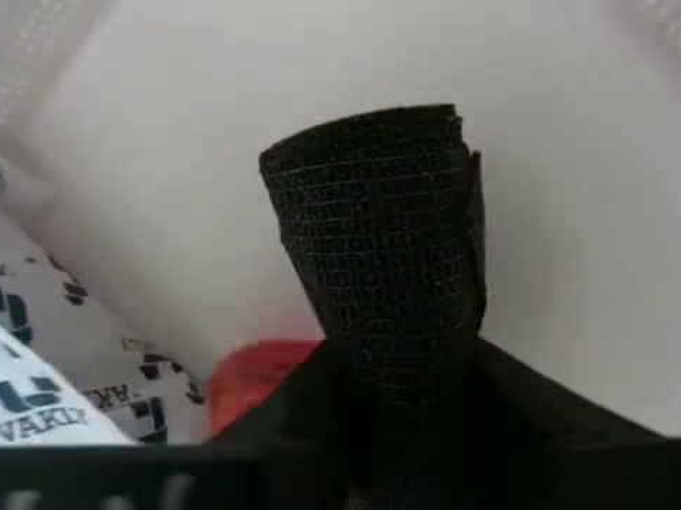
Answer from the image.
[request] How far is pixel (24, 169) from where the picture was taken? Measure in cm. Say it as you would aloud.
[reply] fourteen centimetres
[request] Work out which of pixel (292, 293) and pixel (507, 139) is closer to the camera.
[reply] pixel (507, 139)
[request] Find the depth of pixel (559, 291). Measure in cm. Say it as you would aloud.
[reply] twelve centimetres
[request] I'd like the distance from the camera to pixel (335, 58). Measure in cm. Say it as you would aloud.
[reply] twelve centimetres
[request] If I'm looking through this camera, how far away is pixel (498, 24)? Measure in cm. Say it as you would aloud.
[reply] eleven centimetres
